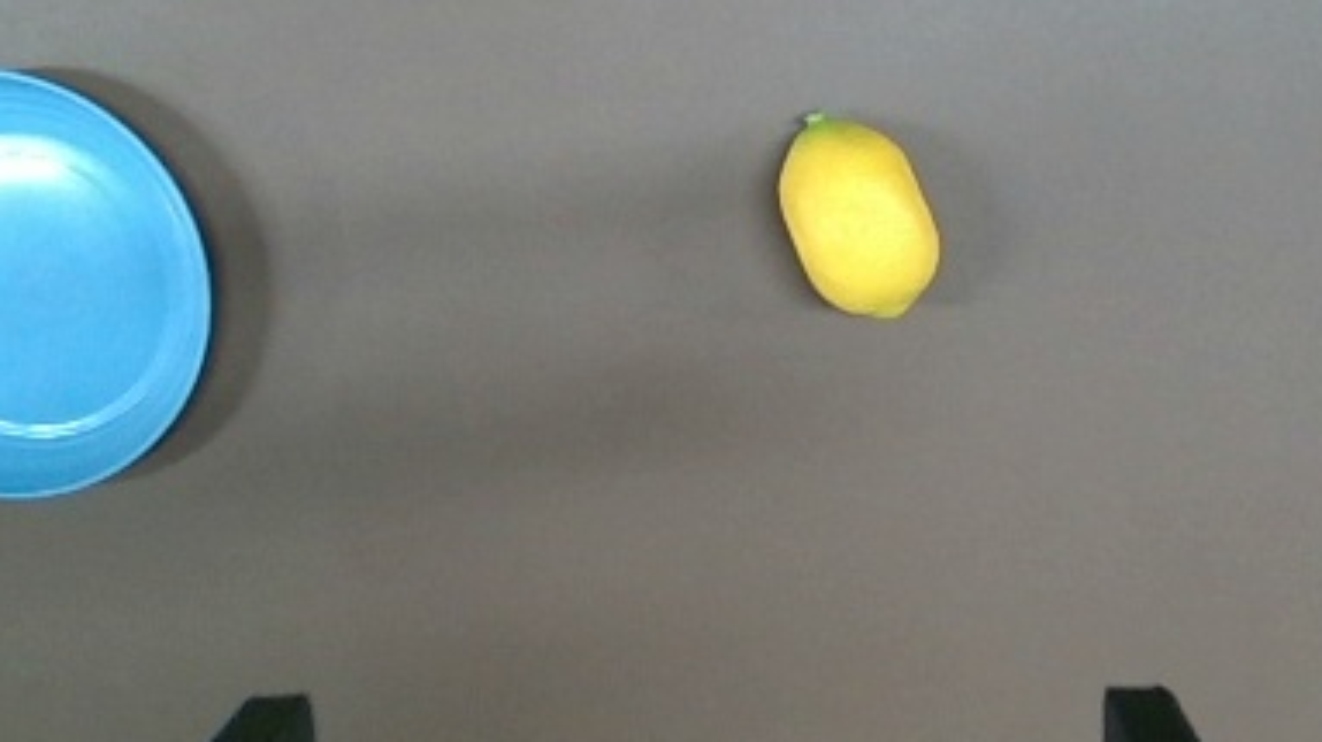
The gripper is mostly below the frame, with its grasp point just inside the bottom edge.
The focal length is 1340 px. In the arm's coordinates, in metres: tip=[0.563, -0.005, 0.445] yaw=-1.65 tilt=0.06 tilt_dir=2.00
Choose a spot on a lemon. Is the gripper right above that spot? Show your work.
Lemon: pixel (857, 219)
Spot straight below the gripper: (819, 227)
Offset right in the image ≈ 0.017 m
Offset up in the image ≈ 0.004 m
Image right, in the arm's axes = (cos(yaw), sin(yaw)) = (cos(-1.65), sin(-1.65)) = (-0.079, -0.997)
Image up, in the arm's axes = (-sin(yaw), cos(yaw)) = (0.997, -0.079)
Move = offset right × image right + offset up × image up = 0.017 × (-0.079, -0.997) + 0.004 × (0.997, -0.079) = (0.003, -0.017) m
Goal = tip + move = (0.563, -0.005) + (0.003, -0.017) = (0.566, -0.022) m
Length of the move = √(0.003² + (-0.017)²) = 0.017 m
Lined up (within 0.02 m)? 0.017 < 0.02, so yes
